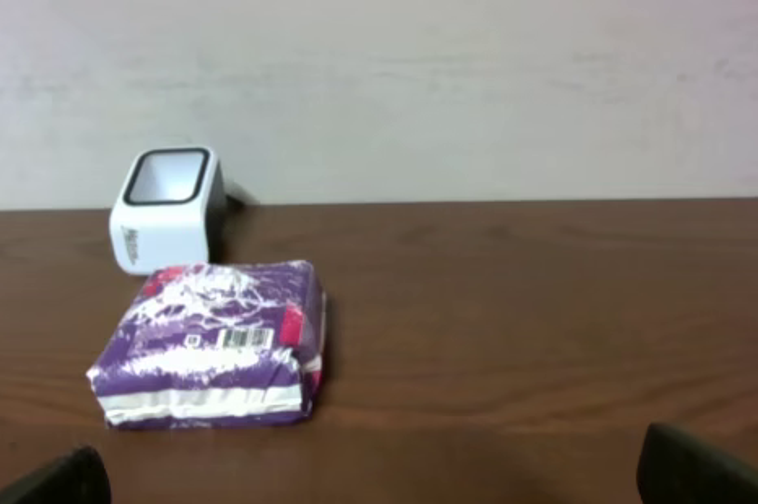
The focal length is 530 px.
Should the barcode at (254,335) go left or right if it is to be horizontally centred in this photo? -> right
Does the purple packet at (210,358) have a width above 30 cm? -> No.
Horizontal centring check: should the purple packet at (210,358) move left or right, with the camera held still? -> right
